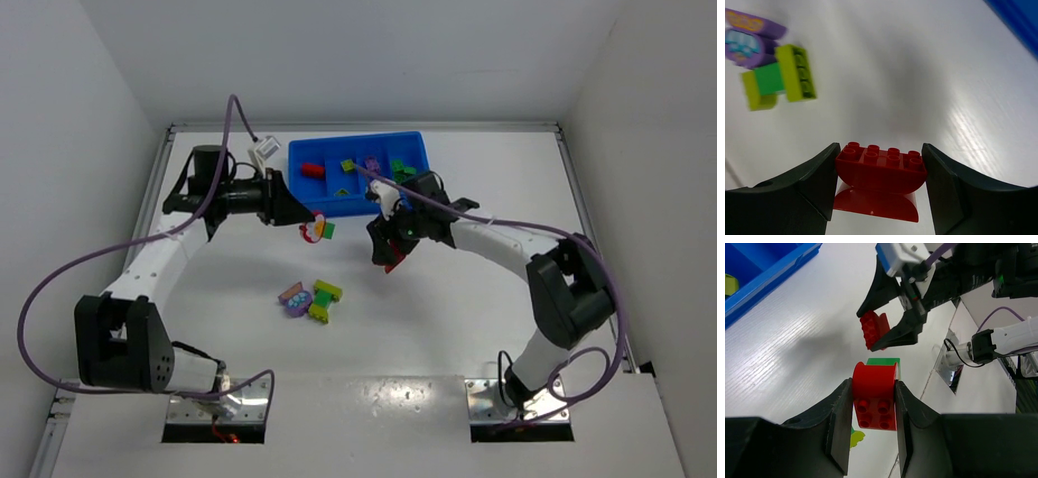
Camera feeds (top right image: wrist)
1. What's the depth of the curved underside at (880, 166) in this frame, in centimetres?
12.5 cm
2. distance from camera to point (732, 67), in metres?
0.269 m
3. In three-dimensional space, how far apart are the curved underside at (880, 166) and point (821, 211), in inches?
1.7 in
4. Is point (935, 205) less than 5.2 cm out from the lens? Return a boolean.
False
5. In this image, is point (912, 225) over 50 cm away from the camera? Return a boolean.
False
